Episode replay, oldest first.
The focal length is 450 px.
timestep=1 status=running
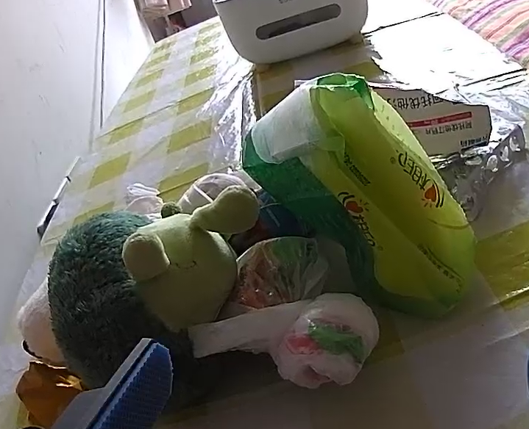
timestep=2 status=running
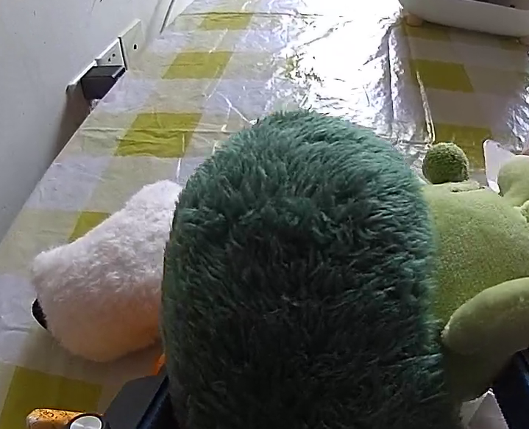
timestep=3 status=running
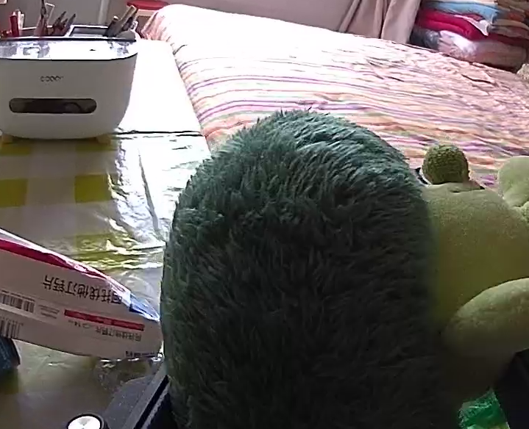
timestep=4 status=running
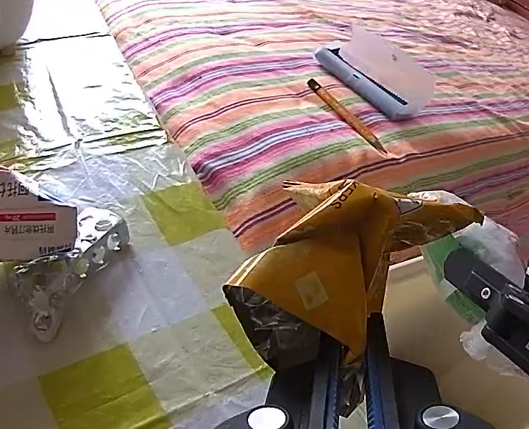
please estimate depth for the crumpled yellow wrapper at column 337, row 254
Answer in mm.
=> About 103 mm
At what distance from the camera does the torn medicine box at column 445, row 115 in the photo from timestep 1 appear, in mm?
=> About 271 mm
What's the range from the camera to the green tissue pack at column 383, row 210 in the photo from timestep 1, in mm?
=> About 202 mm
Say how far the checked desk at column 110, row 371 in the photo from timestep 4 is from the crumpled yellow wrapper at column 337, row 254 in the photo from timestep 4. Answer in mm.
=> About 177 mm
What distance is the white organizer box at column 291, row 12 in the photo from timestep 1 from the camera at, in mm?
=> About 538 mm
